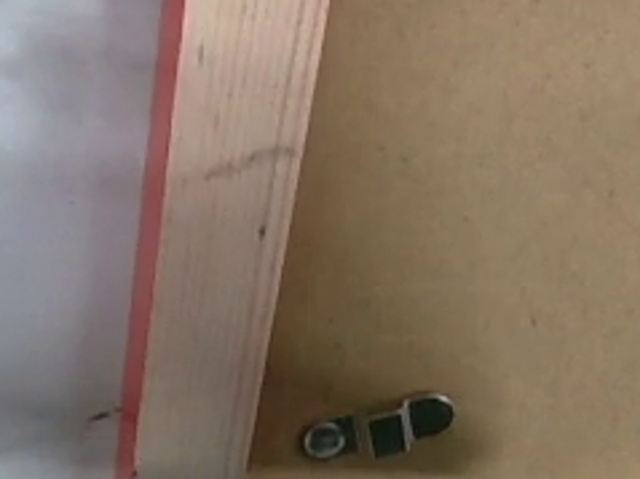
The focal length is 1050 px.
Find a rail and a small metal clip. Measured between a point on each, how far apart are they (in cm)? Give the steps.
Rail: pixel (236, 266), depth ≈ 13.4 cm
Small metal clip: pixel (378, 434), depth ≈ 16.4 cm
Difference in the image plane ≈ 3.1 cm
Depth difference = 16.4 − 13.4 = 3.0 cm
Total distance = √(difference in the image plane² + depth difference²) = √(3.1² + 3.0²) = 4.3 cm
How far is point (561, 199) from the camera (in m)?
0.15
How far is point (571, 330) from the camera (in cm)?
16.1
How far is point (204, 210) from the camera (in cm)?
12.9
